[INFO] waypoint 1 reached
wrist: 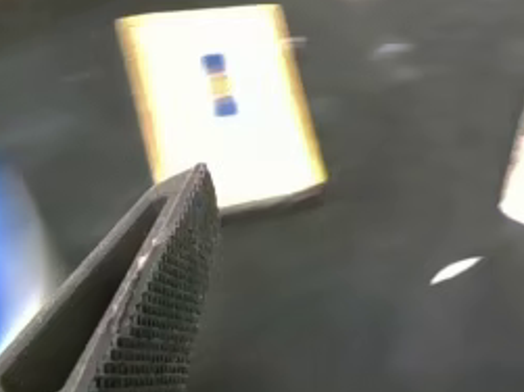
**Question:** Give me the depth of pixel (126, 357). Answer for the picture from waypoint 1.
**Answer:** 0.090 m

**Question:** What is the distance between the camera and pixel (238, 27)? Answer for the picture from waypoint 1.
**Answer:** 0.328 m

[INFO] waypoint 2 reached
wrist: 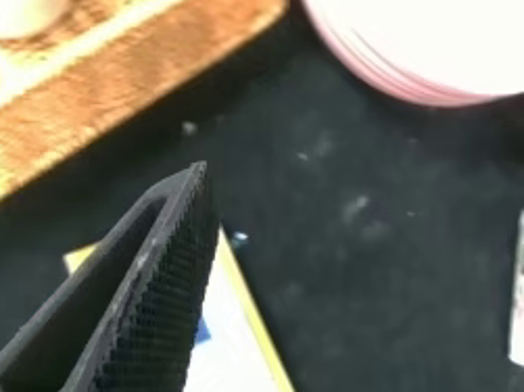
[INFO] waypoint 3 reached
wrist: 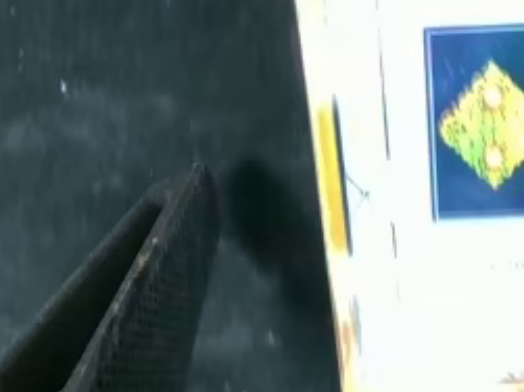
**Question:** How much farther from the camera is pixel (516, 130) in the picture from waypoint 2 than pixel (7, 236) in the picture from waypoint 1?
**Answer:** 0.051 m

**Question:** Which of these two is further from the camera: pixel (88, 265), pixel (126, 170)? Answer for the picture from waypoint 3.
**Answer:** pixel (126, 170)

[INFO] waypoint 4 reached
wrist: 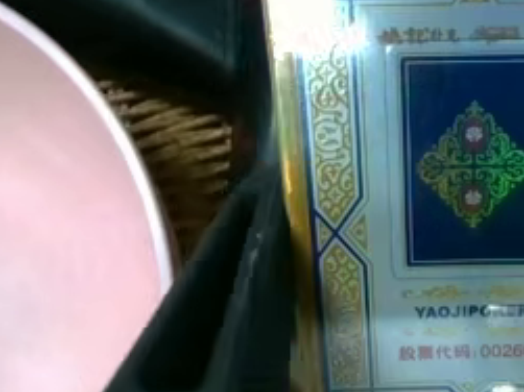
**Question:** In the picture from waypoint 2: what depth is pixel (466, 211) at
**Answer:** 0.332 m

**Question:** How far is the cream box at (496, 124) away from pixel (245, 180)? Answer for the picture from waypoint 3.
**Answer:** 0.053 m

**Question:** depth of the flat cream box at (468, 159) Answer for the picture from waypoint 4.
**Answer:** 0.100 m

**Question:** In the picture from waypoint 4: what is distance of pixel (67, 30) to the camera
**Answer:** 0.198 m

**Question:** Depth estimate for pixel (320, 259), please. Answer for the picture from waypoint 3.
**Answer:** 0.142 m

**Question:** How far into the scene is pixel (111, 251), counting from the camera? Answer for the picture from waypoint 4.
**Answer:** 0.211 m

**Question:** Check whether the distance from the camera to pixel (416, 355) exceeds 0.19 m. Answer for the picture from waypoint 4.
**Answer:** nope

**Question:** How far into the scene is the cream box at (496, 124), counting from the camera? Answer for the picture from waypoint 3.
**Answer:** 0.105 m

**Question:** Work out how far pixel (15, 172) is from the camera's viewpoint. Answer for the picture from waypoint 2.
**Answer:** 0.323 m

